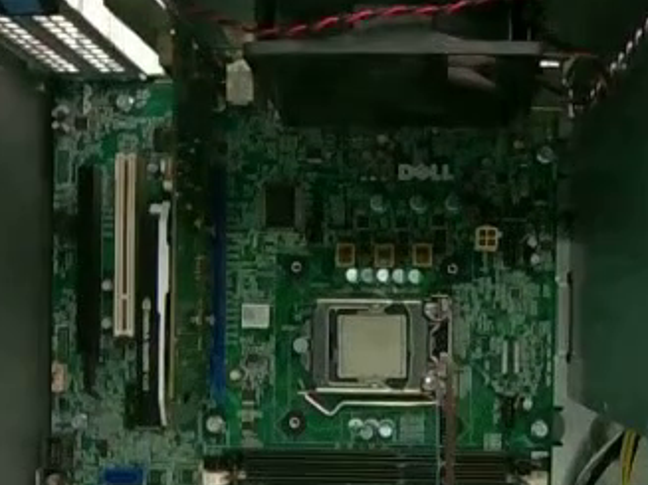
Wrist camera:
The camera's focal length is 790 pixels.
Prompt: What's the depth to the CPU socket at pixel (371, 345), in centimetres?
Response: 37.3

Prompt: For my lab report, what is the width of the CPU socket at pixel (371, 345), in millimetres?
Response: 55

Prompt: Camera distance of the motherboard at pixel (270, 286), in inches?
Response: 14.9

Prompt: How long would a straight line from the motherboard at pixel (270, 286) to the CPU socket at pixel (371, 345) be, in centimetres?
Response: 5.7

